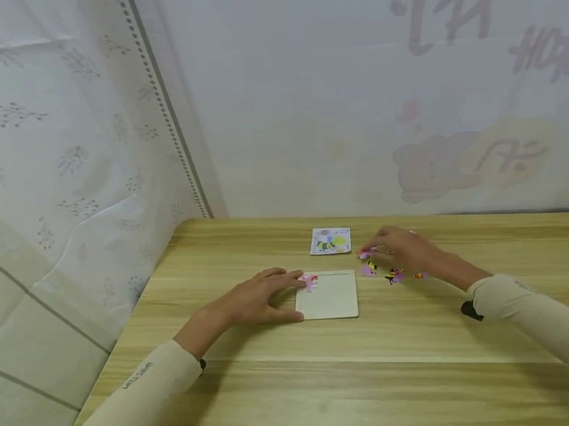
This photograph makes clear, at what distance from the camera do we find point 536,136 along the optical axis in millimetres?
569

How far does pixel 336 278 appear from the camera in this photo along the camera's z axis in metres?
0.63

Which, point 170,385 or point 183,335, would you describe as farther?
point 183,335

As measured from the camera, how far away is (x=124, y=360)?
1.902 ft

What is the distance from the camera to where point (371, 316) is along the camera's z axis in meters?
0.55

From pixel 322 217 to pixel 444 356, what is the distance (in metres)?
0.40

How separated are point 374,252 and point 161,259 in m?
0.43

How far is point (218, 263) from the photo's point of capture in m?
0.69

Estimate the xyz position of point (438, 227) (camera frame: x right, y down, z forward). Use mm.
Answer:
(329, 34, 680)

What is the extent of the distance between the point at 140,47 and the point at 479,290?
62.1cm

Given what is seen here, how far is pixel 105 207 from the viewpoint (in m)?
0.59

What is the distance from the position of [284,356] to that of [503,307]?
0.34 m

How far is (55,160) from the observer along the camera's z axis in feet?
1.68

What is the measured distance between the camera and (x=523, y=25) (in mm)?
451

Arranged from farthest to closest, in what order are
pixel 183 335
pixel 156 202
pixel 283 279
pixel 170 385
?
pixel 156 202 → pixel 283 279 → pixel 183 335 → pixel 170 385

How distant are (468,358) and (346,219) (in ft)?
1.27

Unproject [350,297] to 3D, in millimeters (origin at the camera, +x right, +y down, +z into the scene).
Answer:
(119, 170, 588)

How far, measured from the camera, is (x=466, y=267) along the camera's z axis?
0.47 meters

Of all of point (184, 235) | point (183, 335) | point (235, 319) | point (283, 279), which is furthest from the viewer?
point (184, 235)

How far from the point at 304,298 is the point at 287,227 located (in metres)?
0.20

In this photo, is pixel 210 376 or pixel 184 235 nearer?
pixel 210 376

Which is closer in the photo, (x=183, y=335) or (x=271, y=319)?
(x=183, y=335)

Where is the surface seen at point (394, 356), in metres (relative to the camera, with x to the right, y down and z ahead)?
(0.171, 0.249, 0.494)
